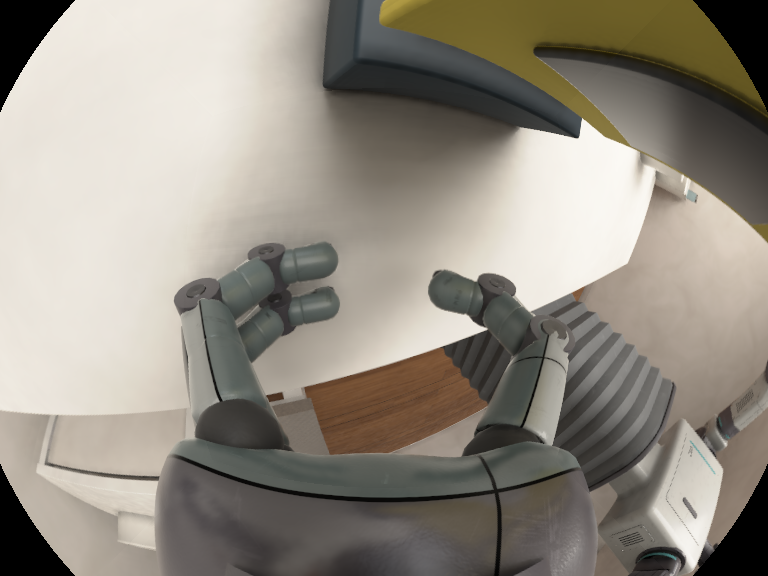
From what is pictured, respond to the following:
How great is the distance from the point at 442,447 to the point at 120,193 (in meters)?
3.51

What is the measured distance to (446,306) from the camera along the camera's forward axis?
0.351ft

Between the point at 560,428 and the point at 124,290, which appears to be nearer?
the point at 124,290

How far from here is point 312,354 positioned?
17.7cm

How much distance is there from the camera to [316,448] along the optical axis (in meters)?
0.92

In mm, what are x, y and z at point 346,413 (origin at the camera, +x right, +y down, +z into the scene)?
(-275, 919, 1697)

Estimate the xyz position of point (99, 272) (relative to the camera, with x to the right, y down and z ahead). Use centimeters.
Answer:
(-16.0, -0.9, 7.8)

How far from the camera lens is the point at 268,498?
0.02 metres

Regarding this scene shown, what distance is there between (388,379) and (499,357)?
1200 mm

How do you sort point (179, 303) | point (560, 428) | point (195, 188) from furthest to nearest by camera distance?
point (560, 428), point (195, 188), point (179, 303)

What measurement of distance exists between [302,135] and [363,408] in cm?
191.4

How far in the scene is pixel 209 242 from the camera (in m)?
0.11

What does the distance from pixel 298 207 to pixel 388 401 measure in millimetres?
1946

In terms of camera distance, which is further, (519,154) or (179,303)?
(519,154)

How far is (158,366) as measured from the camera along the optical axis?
4.88 inches

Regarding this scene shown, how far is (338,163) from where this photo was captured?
0.375 feet

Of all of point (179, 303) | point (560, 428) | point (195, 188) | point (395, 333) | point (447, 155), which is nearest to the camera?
point (179, 303)

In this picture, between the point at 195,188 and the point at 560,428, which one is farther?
the point at 560,428

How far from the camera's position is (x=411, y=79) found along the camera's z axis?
0.230 feet

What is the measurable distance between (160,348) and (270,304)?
106 mm

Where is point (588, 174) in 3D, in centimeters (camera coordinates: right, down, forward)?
(23.4, -13.0, 20.4)

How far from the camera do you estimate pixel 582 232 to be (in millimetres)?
260

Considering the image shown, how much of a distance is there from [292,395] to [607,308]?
3.46 meters
